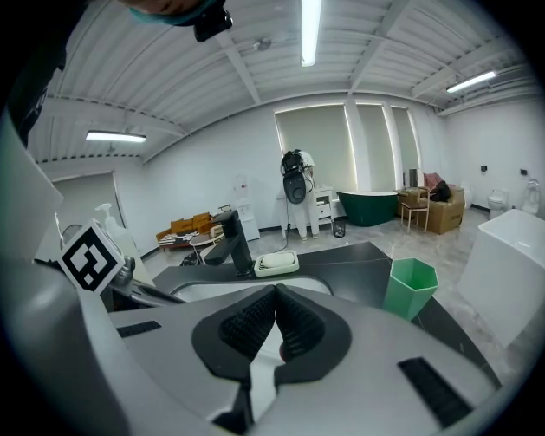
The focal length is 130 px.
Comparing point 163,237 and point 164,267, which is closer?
point 164,267

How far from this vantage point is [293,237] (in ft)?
8.775

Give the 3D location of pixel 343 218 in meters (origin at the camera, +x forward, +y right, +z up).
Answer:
(2.873, 1.679, 0.005)

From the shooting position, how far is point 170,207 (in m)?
3.546

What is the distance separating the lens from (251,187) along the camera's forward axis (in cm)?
311.5

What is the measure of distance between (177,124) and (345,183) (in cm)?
444.4

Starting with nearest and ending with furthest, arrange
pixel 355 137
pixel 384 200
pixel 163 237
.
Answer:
pixel 384 200
pixel 355 137
pixel 163 237

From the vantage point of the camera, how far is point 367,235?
80.06 inches

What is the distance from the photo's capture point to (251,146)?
287.3cm

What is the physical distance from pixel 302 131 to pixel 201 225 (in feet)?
10.553

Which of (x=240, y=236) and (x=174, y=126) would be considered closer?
(x=240, y=236)

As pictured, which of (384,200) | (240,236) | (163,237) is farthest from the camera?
(163,237)

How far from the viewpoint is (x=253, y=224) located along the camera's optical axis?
9.597 feet

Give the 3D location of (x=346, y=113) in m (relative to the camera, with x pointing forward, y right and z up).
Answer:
(2.444, 1.772, 2.567)

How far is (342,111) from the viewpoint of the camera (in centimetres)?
246.2

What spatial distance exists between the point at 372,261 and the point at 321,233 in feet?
7.596

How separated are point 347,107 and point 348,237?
10.069ft

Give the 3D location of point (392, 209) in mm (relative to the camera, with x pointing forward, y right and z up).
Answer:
(2210, 2574, 199)

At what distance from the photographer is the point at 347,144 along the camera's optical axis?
2.659m

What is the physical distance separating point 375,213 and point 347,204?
0.612 m

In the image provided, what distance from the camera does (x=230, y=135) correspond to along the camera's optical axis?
9.353 feet

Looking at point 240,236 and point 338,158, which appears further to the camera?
point 338,158

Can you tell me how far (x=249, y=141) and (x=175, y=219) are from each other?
10.562 ft
